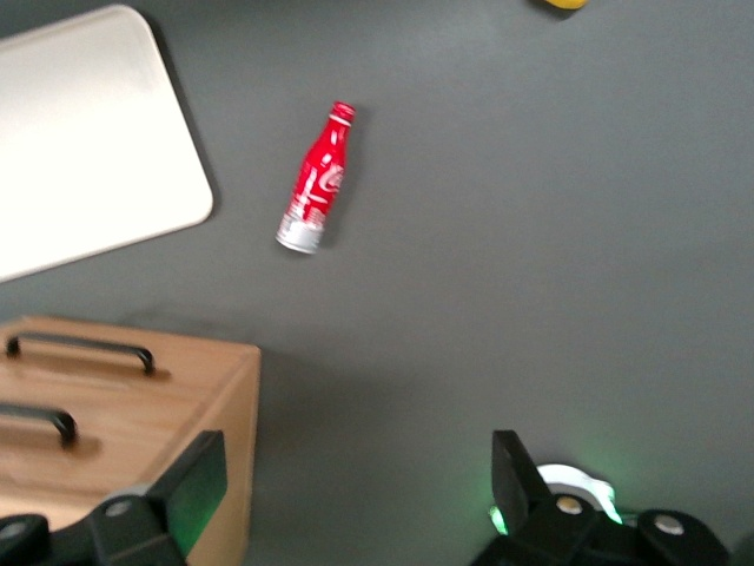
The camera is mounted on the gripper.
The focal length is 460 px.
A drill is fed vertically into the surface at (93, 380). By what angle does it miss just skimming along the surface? 1°
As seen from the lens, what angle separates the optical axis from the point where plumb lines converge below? 14°
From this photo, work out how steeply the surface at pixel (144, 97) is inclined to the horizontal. 0°
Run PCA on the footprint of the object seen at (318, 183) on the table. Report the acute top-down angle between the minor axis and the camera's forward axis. 68°
